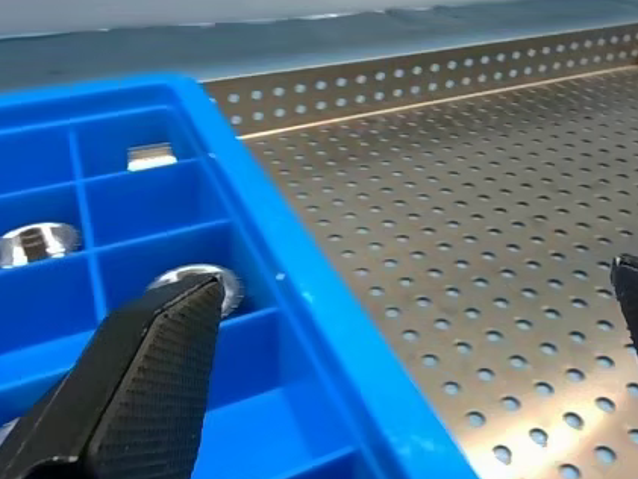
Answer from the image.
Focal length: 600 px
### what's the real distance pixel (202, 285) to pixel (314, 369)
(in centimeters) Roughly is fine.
approximately 7 cm

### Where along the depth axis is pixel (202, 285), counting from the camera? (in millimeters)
approximately 98 mm

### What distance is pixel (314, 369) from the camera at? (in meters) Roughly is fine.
approximately 0.16 m

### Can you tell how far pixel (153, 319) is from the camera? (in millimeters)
approximately 82 mm

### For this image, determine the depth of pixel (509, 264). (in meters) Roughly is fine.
approximately 0.30 m

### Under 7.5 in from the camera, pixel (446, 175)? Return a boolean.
false

